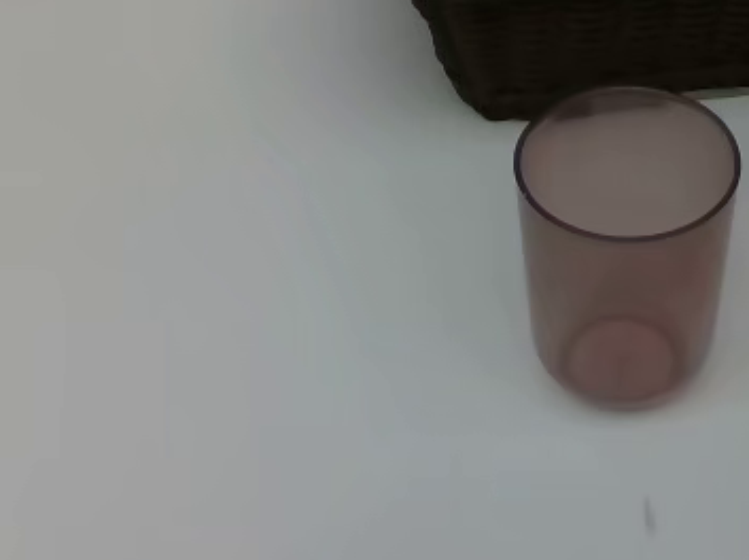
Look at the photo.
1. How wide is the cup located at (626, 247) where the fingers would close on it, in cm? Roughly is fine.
The cup located at (626, 247): about 6 cm.
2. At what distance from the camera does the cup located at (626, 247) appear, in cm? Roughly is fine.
Around 38 cm.
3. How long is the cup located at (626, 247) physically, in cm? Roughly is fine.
Around 11 cm, longest side.
